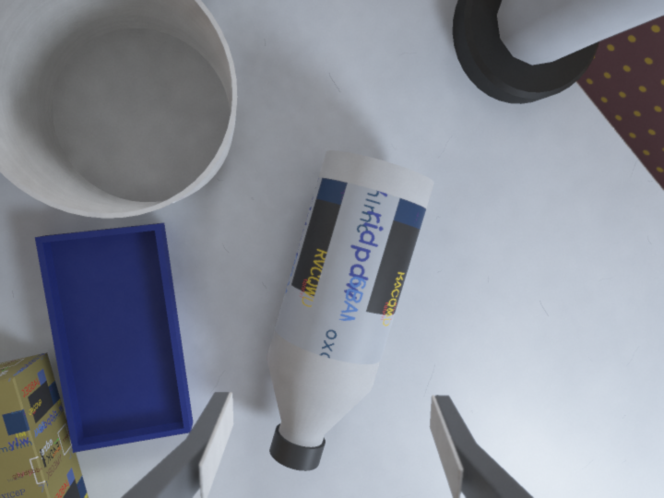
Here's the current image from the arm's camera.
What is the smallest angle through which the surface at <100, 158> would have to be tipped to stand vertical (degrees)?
90
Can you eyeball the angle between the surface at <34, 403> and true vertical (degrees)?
0
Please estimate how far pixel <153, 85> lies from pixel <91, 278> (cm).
11.6
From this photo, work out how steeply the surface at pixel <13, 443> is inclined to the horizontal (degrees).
0
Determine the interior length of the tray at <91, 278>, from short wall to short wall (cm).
11.8
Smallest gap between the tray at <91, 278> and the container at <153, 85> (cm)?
1.0
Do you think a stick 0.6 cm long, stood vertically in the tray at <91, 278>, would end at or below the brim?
yes
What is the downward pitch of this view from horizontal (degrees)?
79
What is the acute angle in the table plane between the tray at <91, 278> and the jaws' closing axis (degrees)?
83
